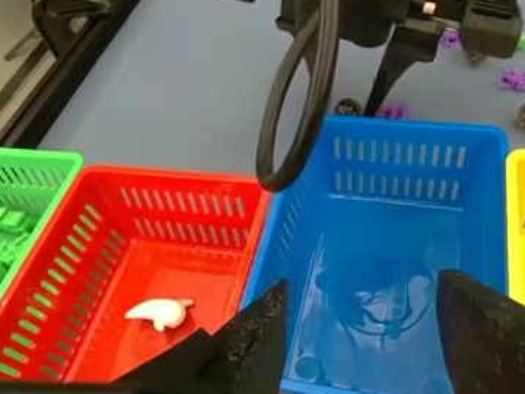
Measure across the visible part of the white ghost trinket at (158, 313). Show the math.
Actual size ≈ 3.2 cm
Opposite edges: (127, 312), (184, 315)
Apparent size = √((184 - 127)² + (315 - 312)²) = 57 px
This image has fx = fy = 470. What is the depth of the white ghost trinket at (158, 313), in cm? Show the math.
Depth = focal length × actual size / apparent size = 470 × 3.2 / 57 = 26.4 cm
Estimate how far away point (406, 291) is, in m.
0.260
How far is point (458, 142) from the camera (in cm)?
25.8
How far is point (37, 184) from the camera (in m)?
0.292
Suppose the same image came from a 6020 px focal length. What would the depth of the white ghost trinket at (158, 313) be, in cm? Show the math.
Depth = focal length × actual size / apparent size = 6020 × 3.2 / 57 = 338.0 cm
